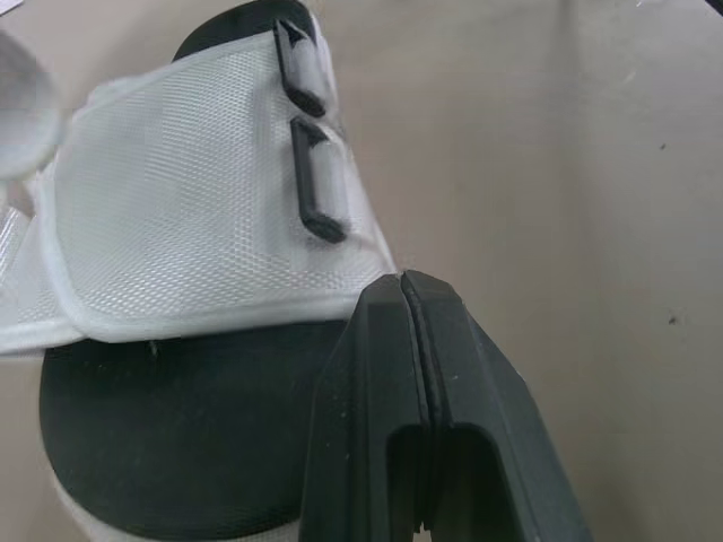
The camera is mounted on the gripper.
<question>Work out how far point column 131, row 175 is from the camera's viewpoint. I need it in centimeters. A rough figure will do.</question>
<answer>12 centimeters</answer>
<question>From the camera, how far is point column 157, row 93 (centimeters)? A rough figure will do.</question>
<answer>12 centimeters</answer>
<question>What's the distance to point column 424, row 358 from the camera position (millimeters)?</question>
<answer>64 millimeters</answer>
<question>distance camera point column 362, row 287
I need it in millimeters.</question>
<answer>96 millimeters</answer>
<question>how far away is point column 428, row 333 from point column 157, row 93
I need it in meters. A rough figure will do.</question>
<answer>0.11 meters</answer>
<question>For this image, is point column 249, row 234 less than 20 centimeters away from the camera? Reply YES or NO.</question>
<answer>YES</answer>
